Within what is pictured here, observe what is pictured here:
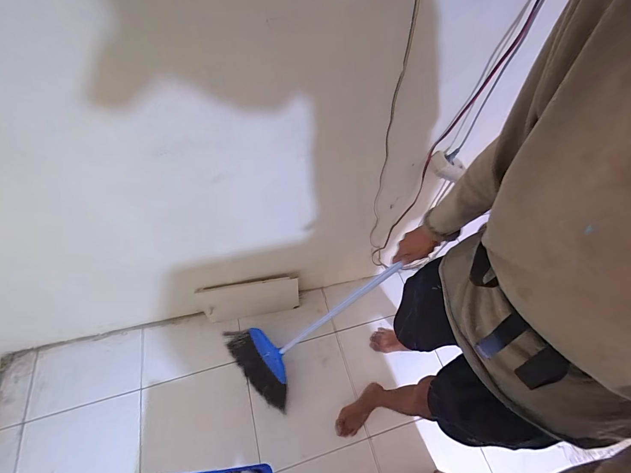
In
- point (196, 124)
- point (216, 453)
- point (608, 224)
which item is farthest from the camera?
point (216, 453)

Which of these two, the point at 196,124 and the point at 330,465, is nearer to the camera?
the point at 196,124

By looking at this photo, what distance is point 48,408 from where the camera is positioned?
1.05m

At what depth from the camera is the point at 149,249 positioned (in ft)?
2.64

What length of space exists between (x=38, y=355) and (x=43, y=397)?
0.575 feet

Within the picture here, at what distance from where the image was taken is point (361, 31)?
43.3 centimetres

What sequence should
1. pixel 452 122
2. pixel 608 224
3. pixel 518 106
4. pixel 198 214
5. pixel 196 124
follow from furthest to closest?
pixel 198 214 → pixel 452 122 → pixel 196 124 → pixel 518 106 → pixel 608 224

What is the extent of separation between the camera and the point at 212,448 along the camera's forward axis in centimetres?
101.4

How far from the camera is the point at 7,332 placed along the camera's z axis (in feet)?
3.32

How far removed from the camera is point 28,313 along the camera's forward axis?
0.95m

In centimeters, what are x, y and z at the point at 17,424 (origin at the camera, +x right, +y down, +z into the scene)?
(-107.0, 67.4, 102.0)

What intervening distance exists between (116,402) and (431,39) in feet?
4.86

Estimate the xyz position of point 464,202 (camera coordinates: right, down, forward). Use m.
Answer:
(0.246, -0.056, 0.468)

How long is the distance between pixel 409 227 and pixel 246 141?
2.338 ft

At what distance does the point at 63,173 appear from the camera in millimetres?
535

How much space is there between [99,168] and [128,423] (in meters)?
1.02

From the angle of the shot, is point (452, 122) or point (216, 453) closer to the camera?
point (452, 122)

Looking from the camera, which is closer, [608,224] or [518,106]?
[608,224]

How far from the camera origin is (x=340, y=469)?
1011 mm

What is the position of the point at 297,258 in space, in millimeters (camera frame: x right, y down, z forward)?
(-72, 88, 1130)

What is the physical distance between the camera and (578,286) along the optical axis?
249 millimetres

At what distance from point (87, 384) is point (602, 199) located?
5.048 feet

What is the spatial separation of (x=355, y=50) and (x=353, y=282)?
1.07 metres
